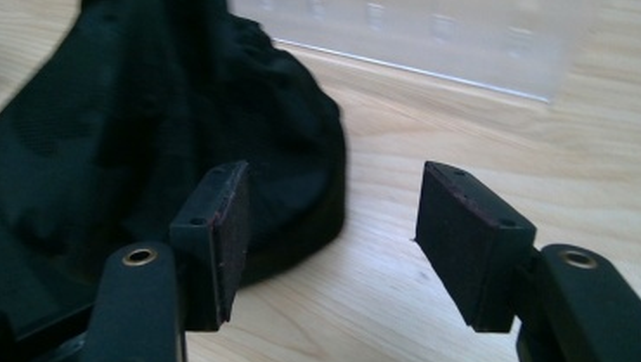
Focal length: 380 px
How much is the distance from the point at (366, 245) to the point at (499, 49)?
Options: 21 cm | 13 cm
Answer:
13 cm
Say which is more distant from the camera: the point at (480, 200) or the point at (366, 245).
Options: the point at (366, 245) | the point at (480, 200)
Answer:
the point at (366, 245)
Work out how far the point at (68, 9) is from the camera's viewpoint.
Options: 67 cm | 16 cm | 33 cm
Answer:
33 cm
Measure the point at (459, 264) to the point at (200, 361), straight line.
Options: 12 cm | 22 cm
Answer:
12 cm
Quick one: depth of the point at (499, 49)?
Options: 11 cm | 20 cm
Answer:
20 cm
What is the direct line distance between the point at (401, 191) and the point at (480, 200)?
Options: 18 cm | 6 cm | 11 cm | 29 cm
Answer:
11 cm
